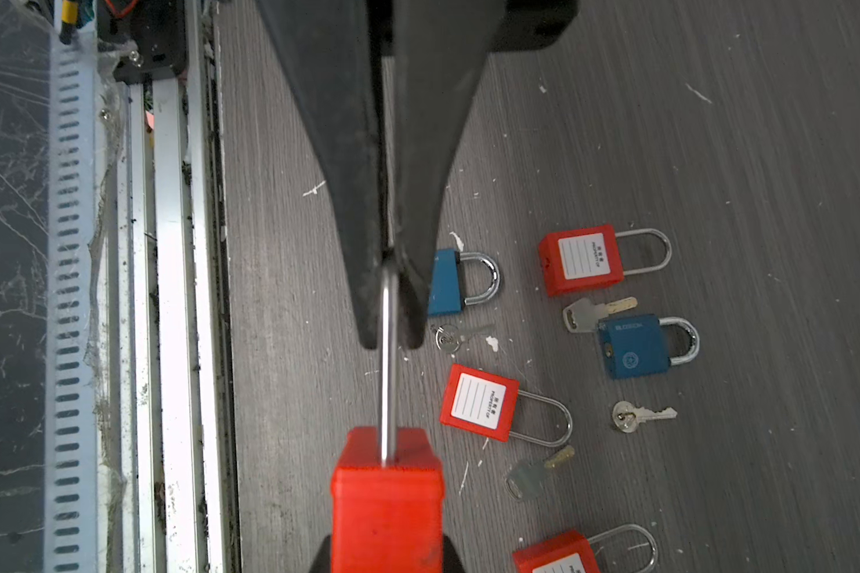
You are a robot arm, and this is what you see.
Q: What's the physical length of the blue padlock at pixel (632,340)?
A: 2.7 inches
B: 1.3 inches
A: A: 2.7 inches
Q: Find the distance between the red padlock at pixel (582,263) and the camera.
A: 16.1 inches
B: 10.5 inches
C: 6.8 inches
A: B: 10.5 inches
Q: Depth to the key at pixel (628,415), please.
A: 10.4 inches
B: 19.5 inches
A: A: 10.4 inches
